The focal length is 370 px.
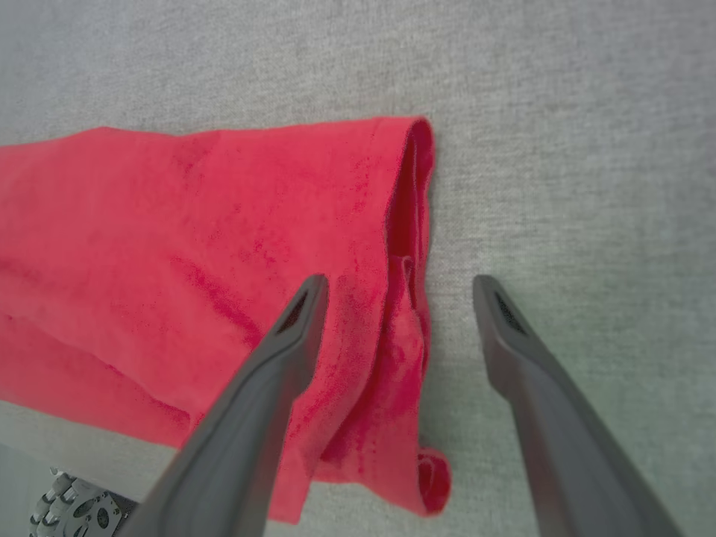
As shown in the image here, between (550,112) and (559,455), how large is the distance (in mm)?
95

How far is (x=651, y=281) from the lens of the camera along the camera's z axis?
0.305 feet

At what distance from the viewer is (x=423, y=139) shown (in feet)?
0.379

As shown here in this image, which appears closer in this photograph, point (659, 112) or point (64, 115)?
point (659, 112)

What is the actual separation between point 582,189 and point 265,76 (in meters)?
0.127

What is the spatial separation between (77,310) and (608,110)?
224 mm

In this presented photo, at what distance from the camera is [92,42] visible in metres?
0.208

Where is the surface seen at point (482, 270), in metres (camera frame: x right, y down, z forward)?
(0.039, 0.001, 0.112)

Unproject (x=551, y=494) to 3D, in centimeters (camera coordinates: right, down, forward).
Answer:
(3.3, 3.9, 5.9)

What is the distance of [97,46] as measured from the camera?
0.205 metres

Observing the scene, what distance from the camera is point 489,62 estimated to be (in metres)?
0.113

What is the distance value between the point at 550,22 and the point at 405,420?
0.133 metres

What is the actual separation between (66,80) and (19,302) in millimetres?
126

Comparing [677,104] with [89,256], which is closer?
[677,104]

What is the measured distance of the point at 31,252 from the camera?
197mm

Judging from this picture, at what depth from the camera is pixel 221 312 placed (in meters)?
0.140

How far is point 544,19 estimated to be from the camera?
0.352 feet

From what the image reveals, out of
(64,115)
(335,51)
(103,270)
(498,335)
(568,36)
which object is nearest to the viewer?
(498,335)

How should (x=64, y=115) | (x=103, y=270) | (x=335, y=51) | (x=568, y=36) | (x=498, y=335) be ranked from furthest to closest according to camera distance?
(x=64, y=115), (x=103, y=270), (x=335, y=51), (x=568, y=36), (x=498, y=335)

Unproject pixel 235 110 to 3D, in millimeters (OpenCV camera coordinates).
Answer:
(-51, -66, 156)

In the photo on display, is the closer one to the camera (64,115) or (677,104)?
(677,104)

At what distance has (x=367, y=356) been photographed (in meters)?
0.121

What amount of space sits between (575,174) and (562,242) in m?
0.020
